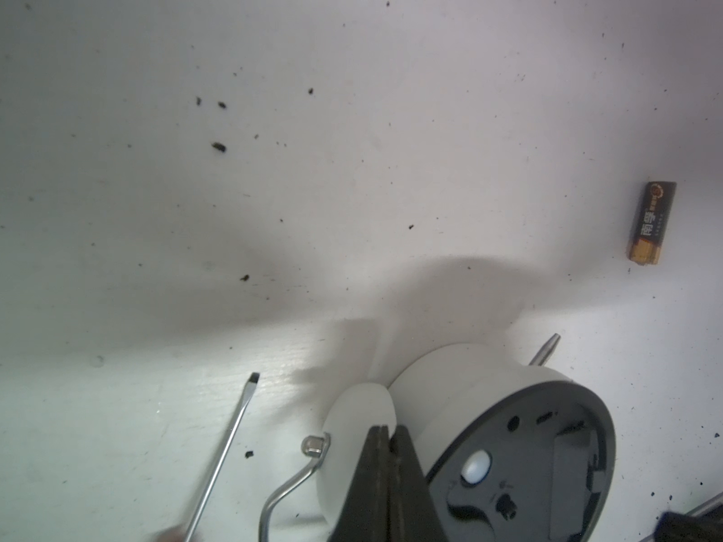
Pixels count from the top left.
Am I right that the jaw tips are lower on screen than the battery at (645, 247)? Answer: Yes.
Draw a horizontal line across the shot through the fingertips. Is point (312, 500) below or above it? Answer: Point (312, 500) appears below the fingertips in the shot.
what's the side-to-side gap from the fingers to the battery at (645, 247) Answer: From here, 6.4 inches right.
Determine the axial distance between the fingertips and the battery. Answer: 4.6 inches forward.
